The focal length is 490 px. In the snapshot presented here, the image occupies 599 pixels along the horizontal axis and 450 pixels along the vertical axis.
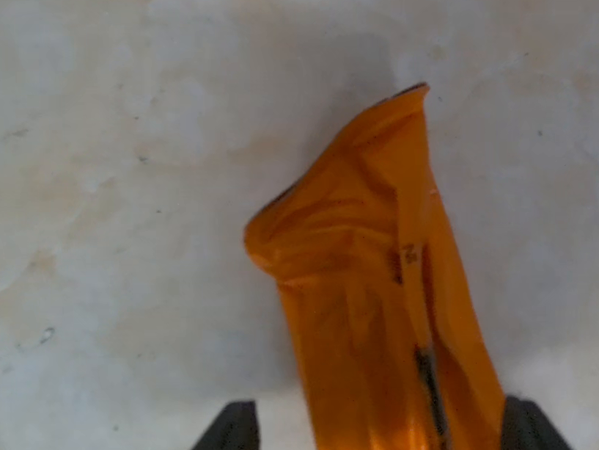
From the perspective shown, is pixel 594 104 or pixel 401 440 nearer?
pixel 401 440

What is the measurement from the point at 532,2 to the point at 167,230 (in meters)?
0.128

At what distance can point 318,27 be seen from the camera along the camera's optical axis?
0.142 m

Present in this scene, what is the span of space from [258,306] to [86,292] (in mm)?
45

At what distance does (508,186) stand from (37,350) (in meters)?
0.135

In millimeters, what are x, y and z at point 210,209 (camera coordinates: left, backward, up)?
(24, -141, 5)

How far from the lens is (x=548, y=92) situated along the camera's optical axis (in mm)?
142

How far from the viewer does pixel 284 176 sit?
141mm

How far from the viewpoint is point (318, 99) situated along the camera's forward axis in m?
0.141

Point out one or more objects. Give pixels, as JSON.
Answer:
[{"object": "orange tea bag", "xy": [371, 300]}]

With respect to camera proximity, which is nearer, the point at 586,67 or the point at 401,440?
the point at 401,440

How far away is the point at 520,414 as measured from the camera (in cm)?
8.8

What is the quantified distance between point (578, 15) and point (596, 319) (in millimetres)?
88

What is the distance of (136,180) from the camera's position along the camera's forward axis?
0.140 meters

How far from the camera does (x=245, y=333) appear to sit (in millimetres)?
140

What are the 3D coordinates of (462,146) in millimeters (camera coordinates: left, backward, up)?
(-49, -141, 22)

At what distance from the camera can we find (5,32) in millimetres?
141

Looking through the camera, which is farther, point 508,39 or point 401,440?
point 508,39
